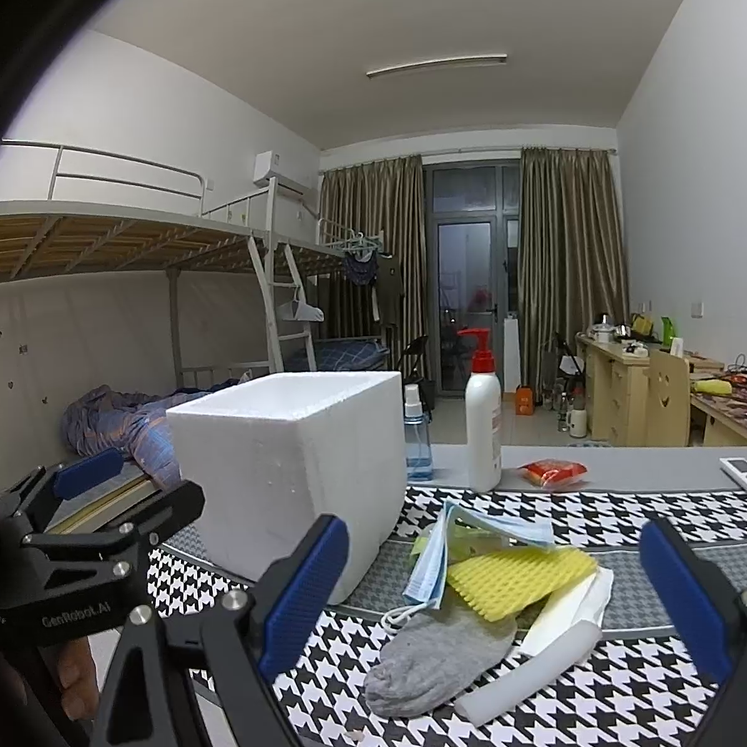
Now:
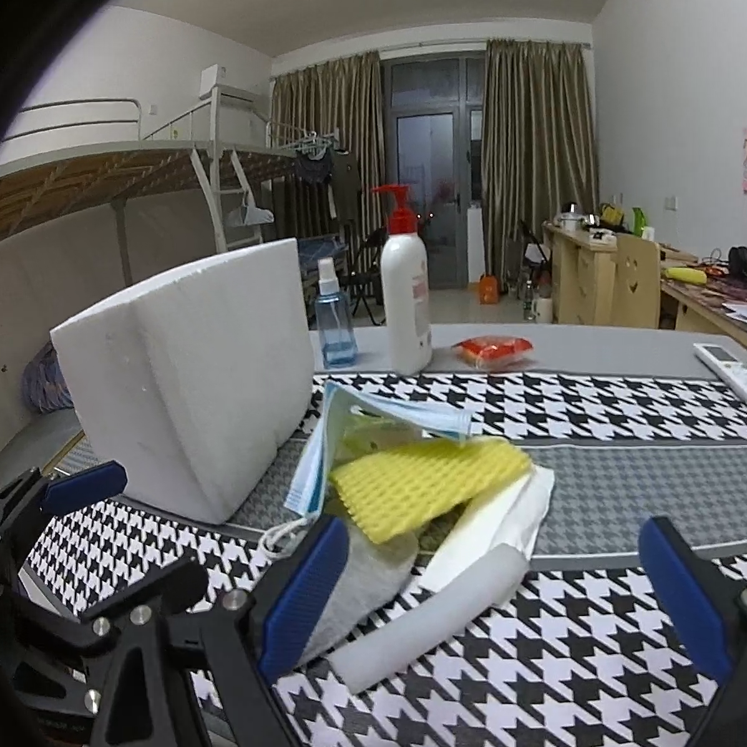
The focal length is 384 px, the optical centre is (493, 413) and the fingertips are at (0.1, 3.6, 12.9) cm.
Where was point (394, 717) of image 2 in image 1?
[508, 741]
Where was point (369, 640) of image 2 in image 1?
[484, 690]
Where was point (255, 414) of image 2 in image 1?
[369, 518]
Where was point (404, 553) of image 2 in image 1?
[506, 630]
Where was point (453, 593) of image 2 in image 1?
[548, 655]
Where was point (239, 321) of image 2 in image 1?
[365, 442]
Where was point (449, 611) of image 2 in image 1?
[546, 667]
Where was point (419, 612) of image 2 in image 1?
[522, 669]
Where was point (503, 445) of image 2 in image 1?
[576, 552]
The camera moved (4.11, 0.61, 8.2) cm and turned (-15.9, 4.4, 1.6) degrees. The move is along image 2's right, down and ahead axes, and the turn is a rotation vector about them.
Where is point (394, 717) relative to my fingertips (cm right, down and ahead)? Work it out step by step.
In image 1: (508, 741)
Lens distortion: too large to triangulate
Depth by eye ≈ 12.2 cm
Right of the camera ≈ -4.2 cm
Down from the camera ≈ 13.0 cm
From the fingertips = (right, down, depth) − fingertips = (-4.2, 13.0, 12.2) − (0.1, 3.6, 12.9) = (-4.3, 9.4, -0.7) cm
Between the fingers? no
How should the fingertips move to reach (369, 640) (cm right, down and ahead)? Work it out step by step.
In image 1: (484, 690)
Lens distortion: too large to triangulate
Depth by eye ≈ 14.6 cm
Right of the camera ≈ -5.7 cm
Down from the camera ≈ 10.3 cm
From the fingertips = (right, down, depth) − fingertips = (-5.7, 10.3, 14.6) − (0.1, 3.6, 12.9) = (-5.8, 6.7, 1.7) cm
Between the fingers? no
